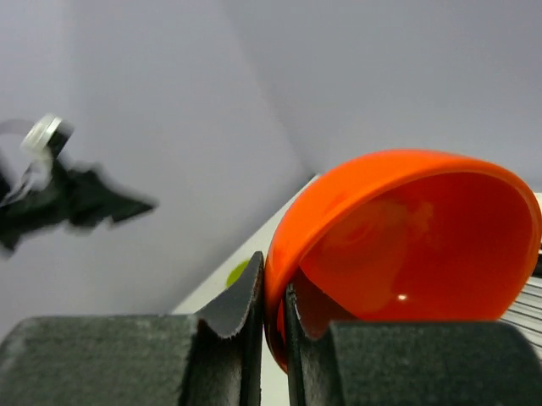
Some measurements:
Input: When you look at this photo, can you tell me which of the two, the spot at pixel 122,287 or the spot at pixel 380,237, is positioned farther away from the camera that took it?
a) the spot at pixel 380,237
b) the spot at pixel 122,287
Output: b)
Input: From the camera, how far is the spot at pixel 163,173?
a) 17.8 in
b) 34.2 in
Output: b)
Input: Which is closer: the glossy orange bowl near 406,245, the spot at pixel 191,245?
a) the spot at pixel 191,245
b) the glossy orange bowl near 406,245
Output: b)
Input: Quick one: depth of the spot at pixel 501,235?
a) 2.9 in
b) 5.2 in
c) 1.6 in
Output: b)
